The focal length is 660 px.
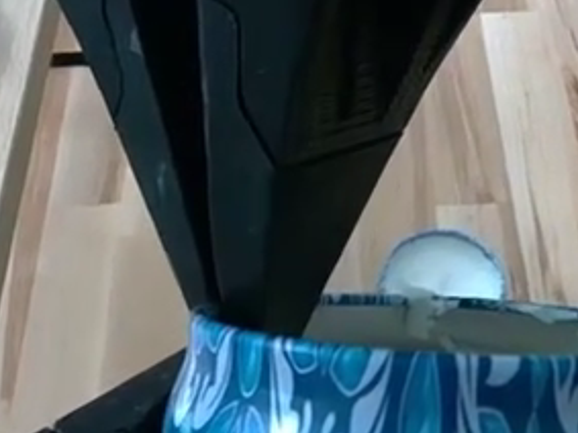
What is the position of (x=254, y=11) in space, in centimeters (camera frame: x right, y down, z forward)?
(-0.3, -1.9, 6.5)

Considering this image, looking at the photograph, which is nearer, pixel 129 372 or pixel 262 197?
pixel 262 197

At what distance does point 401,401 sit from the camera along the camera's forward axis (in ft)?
0.176

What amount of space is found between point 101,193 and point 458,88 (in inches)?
8.79

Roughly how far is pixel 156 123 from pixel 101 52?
0.036ft

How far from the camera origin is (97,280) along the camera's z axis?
369 millimetres

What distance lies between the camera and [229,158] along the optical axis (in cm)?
7.6

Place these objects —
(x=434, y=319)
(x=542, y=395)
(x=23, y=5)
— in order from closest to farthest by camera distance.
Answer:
(x=542, y=395)
(x=434, y=319)
(x=23, y=5)

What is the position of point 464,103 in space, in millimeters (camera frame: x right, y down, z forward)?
(108, -69, 402)

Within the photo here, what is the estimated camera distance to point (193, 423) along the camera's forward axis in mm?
68

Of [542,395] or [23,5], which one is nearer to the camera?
[542,395]

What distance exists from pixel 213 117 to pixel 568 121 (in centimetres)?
36.1

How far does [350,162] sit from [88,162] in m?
0.353

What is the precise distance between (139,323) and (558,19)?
0.323 meters

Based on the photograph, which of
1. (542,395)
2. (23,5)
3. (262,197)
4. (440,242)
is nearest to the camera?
(542,395)

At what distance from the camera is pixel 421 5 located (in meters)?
0.072

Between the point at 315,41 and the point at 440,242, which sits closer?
the point at 315,41

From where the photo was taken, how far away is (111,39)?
0.264 ft

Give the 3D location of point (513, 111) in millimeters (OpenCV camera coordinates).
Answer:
(136, -63, 395)

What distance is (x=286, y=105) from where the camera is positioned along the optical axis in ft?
0.222

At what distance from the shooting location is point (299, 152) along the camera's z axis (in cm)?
7.3

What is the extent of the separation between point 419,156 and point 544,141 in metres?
0.074

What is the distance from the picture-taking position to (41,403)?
338 millimetres
